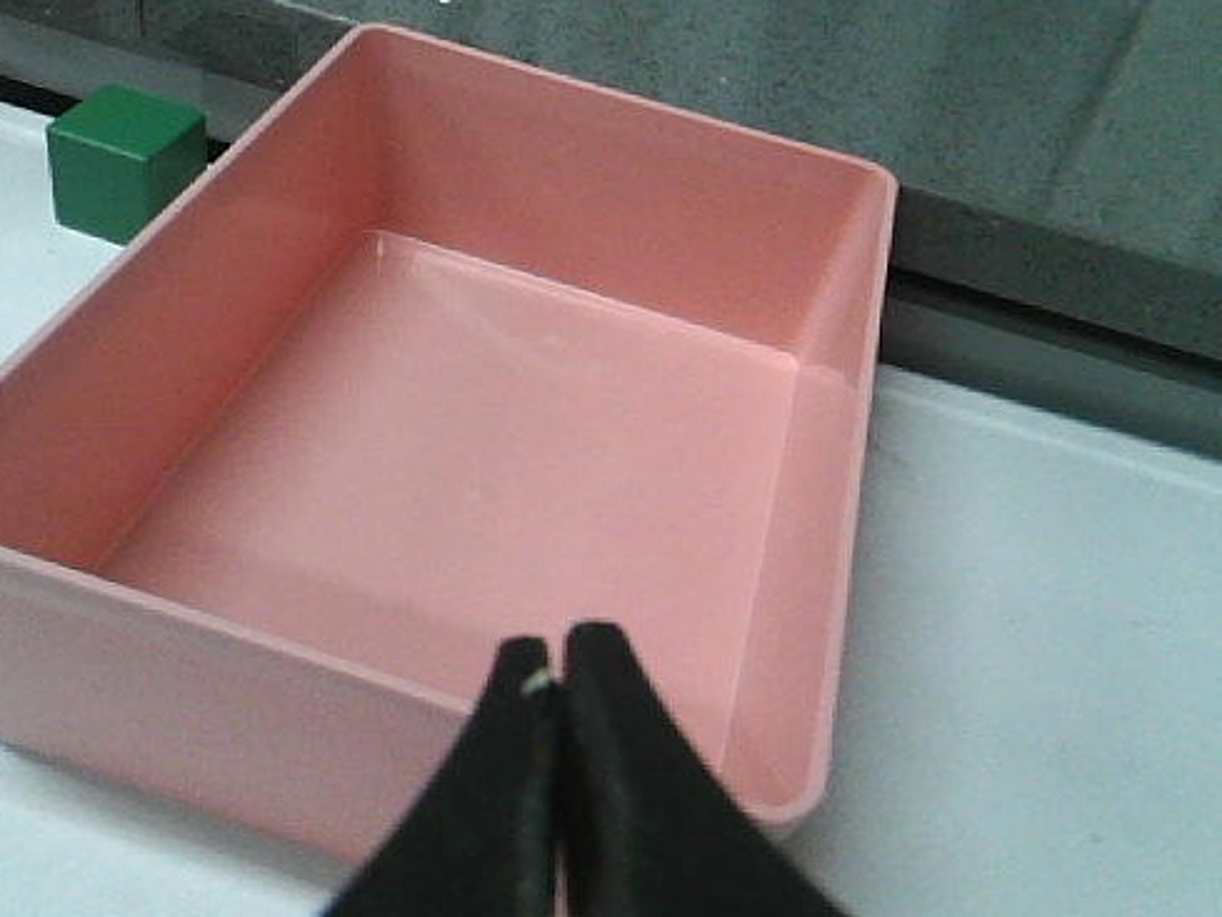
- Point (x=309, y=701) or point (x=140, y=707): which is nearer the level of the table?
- Point (x=140, y=707)
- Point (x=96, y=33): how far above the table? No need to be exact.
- 57 mm
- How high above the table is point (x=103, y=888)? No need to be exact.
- 0 mm
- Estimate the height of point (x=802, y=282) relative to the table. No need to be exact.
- 42 mm
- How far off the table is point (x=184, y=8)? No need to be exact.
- 82 mm
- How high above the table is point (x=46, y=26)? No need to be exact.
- 51 mm
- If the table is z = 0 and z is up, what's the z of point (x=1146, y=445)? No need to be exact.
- 0 mm
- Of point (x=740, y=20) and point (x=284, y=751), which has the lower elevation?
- Point (x=284, y=751)
